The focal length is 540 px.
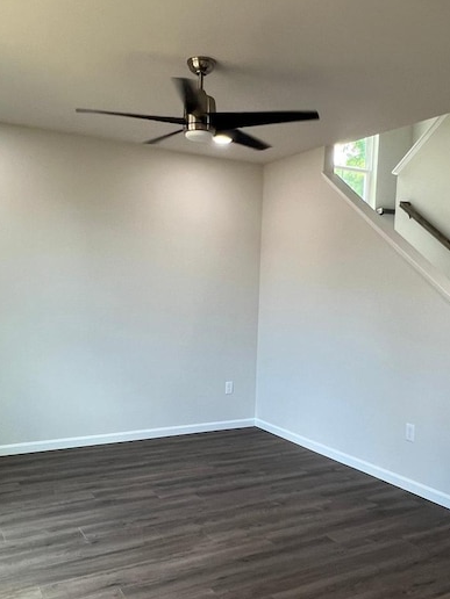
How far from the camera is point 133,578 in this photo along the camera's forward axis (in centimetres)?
257

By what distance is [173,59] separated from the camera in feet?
9.92

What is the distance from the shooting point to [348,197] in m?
4.53

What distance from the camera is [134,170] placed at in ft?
16.2

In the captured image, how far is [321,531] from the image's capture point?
10.3 feet

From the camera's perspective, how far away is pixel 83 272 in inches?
186

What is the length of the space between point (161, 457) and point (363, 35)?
3369mm

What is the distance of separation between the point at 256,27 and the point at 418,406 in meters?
2.65

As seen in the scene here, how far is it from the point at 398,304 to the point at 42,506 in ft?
9.42

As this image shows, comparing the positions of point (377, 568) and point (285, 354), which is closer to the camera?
point (377, 568)

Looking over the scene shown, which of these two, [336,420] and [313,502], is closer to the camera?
[313,502]

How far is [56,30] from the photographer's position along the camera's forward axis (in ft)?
9.08

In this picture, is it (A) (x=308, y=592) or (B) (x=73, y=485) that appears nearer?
(A) (x=308, y=592)

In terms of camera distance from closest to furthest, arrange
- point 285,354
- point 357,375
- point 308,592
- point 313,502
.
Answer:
point 308,592
point 313,502
point 357,375
point 285,354

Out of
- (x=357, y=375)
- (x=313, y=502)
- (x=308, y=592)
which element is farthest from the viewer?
(x=357, y=375)

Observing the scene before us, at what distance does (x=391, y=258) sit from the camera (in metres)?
4.10

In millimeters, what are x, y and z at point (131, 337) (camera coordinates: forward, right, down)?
(4928, -846, 357)

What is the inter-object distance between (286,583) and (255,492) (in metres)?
1.19

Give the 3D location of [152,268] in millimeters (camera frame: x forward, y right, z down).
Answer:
(5024, -660, -268)

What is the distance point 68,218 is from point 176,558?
2991mm

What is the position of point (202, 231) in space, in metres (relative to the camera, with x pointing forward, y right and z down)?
(5.28, -0.21, -0.64)

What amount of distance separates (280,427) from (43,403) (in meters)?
2.23

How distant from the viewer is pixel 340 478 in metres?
4.03
